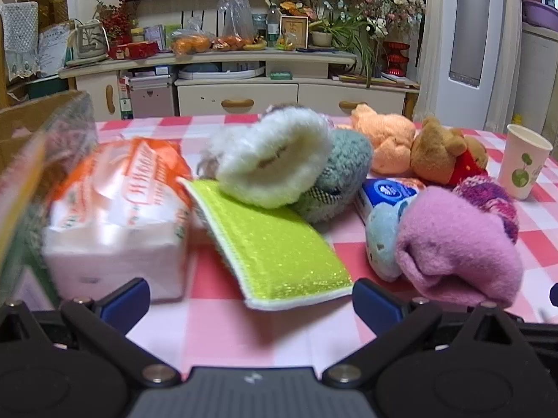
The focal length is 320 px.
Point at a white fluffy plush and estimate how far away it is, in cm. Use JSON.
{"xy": [264, 164], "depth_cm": 19.6}
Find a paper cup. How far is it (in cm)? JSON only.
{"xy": [515, 175], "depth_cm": 27.7}
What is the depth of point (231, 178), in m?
0.194
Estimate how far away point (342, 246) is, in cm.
23.3
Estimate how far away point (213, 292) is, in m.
0.197
